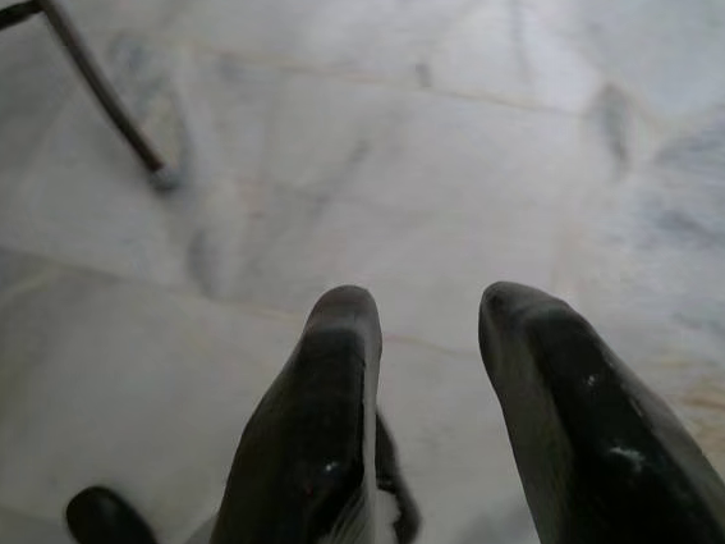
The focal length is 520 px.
The direct distance between the spot at <235, 314> and the pale marble floor at <389, 131> works out to 0.311m.
The actual distance between the spot at <425, 382> and the spot at <524, 181> is close to 0.283m.
The z-distance from the camera to the spot at <540, 145> is 0.650m.
The camera is separated from the pale marble floor at <389, 131> by 0.674m.
The camera is separated from the spot at <385, 190> by 0.664m.
Looking through the camera, the spot at <99, 493> is about 0.664m away.
The actual distance between the spot at <385, 190> and the spot at <504, 190> is close to 0.152m.
The spot at <99, 493> and the spot at <540, 145> sit about 0.717m from each other.
